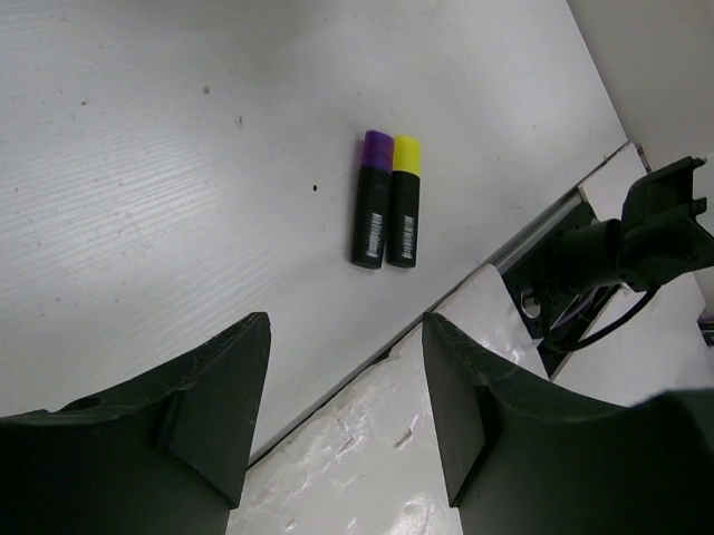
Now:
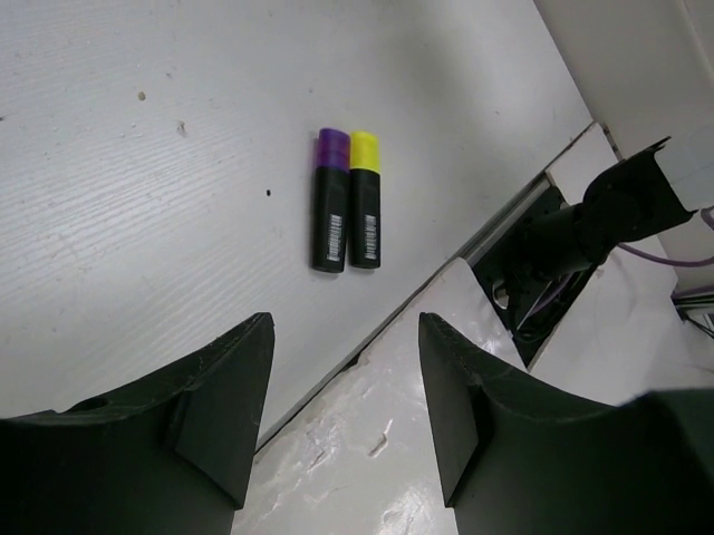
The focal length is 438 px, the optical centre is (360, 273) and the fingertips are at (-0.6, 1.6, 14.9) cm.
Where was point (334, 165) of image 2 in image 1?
[378, 166]
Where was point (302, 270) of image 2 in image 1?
[342, 263]
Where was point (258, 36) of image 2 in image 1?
[313, 40]
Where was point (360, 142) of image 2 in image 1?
[403, 145]
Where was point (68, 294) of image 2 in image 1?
[131, 268]
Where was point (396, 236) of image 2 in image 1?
[432, 239]
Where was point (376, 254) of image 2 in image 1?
[412, 254]
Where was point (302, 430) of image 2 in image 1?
[334, 416]
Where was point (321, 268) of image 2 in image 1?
[360, 263]
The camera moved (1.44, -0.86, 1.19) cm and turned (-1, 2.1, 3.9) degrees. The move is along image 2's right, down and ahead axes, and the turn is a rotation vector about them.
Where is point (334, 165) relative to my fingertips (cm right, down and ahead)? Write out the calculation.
Same point in image 1: (378, 166)
Lens distortion: small
Without the rotation = (378, 166) rotated by (1, -2.1, -3.9) degrees = (354, 157)
Disparity in x = 354 - 334 = 20 px
Pixels from centre = 354 - 360 = -6 px
Depth = (focal length * move right - pixels from centre * move ahead) / disparity = (438 * 1.44 - (-6) * 1.19) / 20 = (630.72 - (-7.14)) / 20 = 637.86 / 20 = 31.9 cm
Right of the camera = (x - centre x) * depth / focal length = (334 - 360) * 31.9 / 438 = -1.9 cm
Down from the camera = (y - centre y) * depth / focal length = (165 - 273) * 31.9 / 438 = -7.9 cm
From the fingertips = (right, down, depth) - fingertips = (-1.9, -7.9, 31.9) - (-0.6, 1.6, 14.9) = (-1.3, -9.5, 17.0) cm
Between the fingers? no
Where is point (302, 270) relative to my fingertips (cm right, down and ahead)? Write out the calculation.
Same point in image 1: (342, 263)
Lens distortion: small
Without the rotation = (342, 263) rotated by (1, -2.1, -3.9) degrees = (325, 257)
Disparity in x = 325 - 302 = 23 px
Pixels from centre = 325 - 360 = -35 px
Depth = (focal length * move right - pixels from centre * move ahead) / disparity = (438 * 1.44 - (-35) * 1.19) / 23 = (630.72 - (-41.65)) / 23 = 672.37 / 23 = 29.2 cm
Right of the camera = (x - centre x) * depth / focal length = (302 - 360) * 29.2 / 438 = -3.9 cm
Down from the camera = (y - centre y) * depth / focal length = (270 - 273) * 29.2 / 438 = -0.2 cm
From the fingertips = (right, down, depth) - fingertips = (-3.9, -0.2, 29.2) - (-0.6, 1.6, 14.9) = (-3.3, -1.8, 14.3) cm
Between the fingers? no
